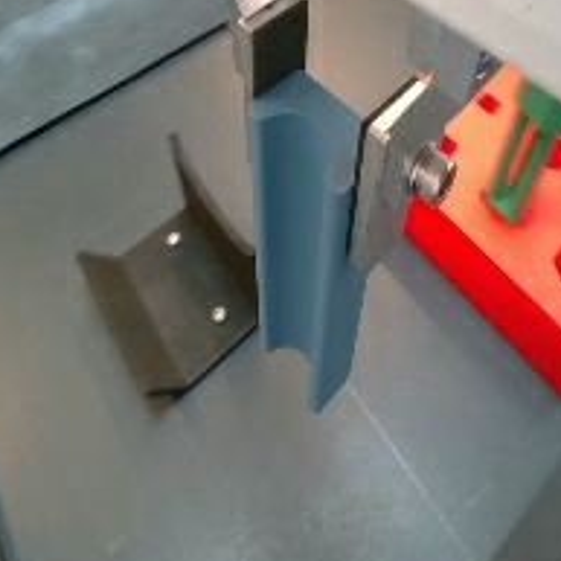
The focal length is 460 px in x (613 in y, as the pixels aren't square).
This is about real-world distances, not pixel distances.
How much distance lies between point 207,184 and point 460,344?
0.260 meters

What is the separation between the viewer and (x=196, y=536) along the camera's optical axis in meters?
0.316

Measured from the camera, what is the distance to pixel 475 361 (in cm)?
36.3

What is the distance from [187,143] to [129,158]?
2.38 inches

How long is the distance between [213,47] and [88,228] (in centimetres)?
22.8

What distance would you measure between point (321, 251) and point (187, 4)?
485 mm

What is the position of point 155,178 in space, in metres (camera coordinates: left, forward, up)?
(0.125, 0.458, 0.077)

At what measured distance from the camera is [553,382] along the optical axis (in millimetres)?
346

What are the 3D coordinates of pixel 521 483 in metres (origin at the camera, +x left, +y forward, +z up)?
(-0.174, 0.322, -0.110)

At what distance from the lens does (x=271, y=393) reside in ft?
1.175

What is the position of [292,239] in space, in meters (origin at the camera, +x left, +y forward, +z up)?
(-0.004, 0.167, 0.011)

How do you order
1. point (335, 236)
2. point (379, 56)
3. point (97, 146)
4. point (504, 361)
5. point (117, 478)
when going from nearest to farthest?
point (335, 236)
point (117, 478)
point (504, 361)
point (97, 146)
point (379, 56)

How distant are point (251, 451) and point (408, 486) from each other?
116 mm

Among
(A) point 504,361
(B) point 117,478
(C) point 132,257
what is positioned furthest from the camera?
(C) point 132,257

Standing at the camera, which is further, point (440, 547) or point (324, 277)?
point (440, 547)

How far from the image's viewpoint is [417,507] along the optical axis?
31.9 cm

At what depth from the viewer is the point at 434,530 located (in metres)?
0.312

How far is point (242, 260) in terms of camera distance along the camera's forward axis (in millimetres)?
346

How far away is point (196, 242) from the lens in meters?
0.414

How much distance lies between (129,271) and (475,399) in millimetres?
299

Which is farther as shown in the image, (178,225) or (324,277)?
(178,225)

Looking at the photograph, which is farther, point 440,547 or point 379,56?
point 379,56

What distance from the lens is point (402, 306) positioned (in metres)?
0.387
